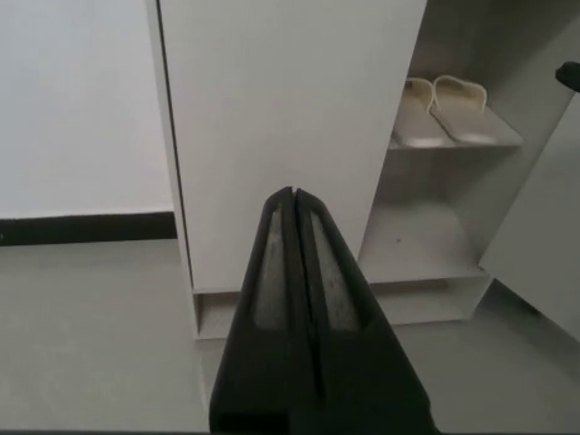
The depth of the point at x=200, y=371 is 28 inches.
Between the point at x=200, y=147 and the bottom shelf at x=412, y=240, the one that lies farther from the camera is the bottom shelf at x=412, y=240.
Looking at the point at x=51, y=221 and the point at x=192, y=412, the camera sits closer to the point at x=192, y=412.
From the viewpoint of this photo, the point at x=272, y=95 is 17 inches away.
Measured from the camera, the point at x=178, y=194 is 19 inches away.
